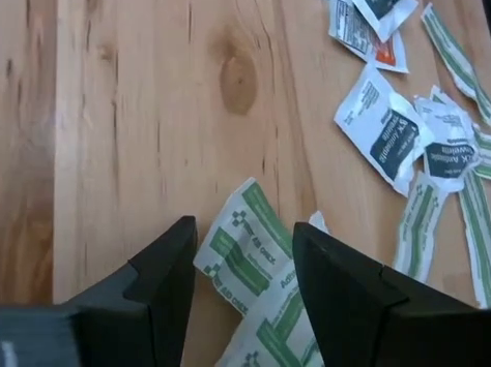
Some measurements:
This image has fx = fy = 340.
For the fingers to point right at the small white packet at (381, 124), the wrist-cam view says move up.
Measured along the approach axis, the fingertips are short of the green-striped strip at (253, 194) by 19 mm.
The estimated depth of the small white packet at (381, 124) from the camera is 180 mm.
Laterally, the green-striped strip at (253, 194) lies away from the gripper tips by 2 mm to the right.
